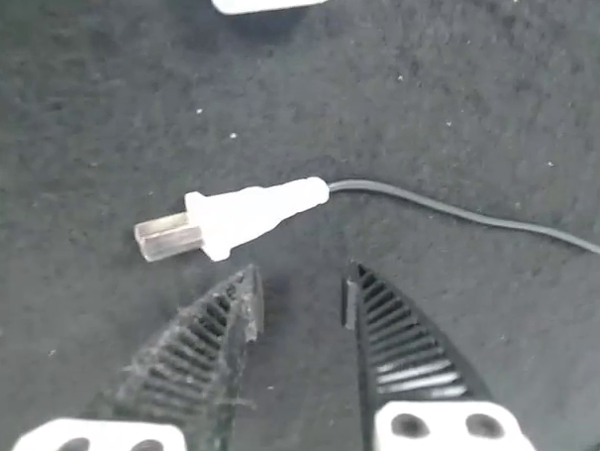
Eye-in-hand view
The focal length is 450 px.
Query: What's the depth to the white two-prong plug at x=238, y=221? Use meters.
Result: 0.121 m
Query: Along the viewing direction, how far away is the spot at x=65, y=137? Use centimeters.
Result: 11.0 cm
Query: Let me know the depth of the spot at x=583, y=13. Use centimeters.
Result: 14.6 cm
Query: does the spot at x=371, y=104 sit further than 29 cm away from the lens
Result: No
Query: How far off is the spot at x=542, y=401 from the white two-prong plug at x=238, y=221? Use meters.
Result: 0.194 m
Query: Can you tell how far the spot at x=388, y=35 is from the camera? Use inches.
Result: 5.0 in
